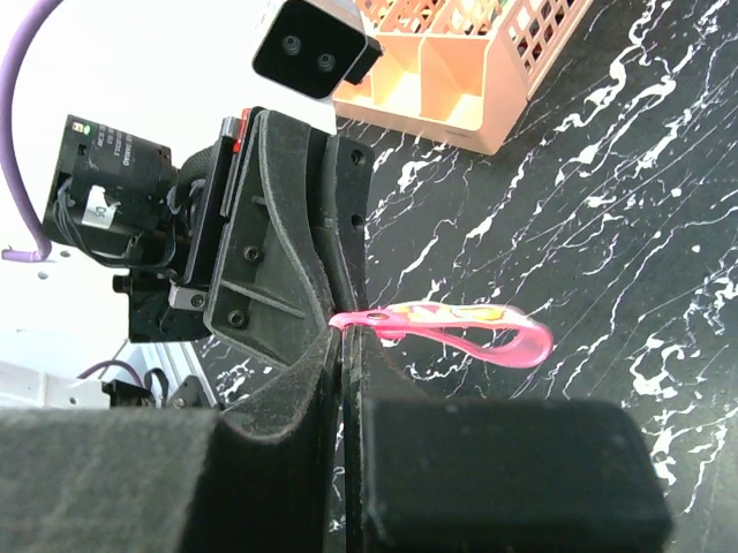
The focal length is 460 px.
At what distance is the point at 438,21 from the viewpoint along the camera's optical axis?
440mm

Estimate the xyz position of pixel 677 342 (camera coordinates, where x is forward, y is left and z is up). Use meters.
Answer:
(0.302, -0.207, -0.042)

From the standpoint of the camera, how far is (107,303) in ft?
0.93

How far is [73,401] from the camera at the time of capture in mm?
440

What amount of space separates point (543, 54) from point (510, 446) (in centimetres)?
49.3

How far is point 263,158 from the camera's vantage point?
0.607ft

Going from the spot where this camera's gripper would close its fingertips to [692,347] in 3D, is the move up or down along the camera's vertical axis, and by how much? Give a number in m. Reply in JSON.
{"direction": "down", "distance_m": 0.027}

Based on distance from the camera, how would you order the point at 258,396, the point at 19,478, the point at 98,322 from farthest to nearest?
the point at 98,322 → the point at 258,396 → the point at 19,478

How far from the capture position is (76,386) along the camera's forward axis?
1.477ft

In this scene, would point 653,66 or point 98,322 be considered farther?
point 653,66

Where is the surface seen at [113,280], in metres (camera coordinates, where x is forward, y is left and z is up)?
(0.272, 0.155, 0.000)

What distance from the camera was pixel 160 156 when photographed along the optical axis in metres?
0.25

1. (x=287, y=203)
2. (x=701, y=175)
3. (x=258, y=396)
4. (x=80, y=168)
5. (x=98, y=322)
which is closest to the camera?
(x=258, y=396)

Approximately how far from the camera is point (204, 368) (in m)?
0.60

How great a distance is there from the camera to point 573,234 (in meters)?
0.37

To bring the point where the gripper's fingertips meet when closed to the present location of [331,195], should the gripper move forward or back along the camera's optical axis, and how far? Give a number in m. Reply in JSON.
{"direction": "forward", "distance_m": 0.049}

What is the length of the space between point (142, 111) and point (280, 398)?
0.63 m

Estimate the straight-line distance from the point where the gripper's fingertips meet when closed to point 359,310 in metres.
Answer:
0.03

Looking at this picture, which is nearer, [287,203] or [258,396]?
[258,396]

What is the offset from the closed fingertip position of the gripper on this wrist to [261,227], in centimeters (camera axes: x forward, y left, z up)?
(5.0, 4.0, 4.0)

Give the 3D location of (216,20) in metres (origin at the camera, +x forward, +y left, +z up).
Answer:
(0.579, 0.198, 0.336)

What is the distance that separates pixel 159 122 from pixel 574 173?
0.52 m

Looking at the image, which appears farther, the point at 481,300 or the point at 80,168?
the point at 481,300

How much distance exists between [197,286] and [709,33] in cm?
44.0

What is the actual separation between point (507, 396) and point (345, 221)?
22.9 cm

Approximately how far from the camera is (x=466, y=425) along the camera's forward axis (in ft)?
0.11

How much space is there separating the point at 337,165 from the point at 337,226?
29 mm
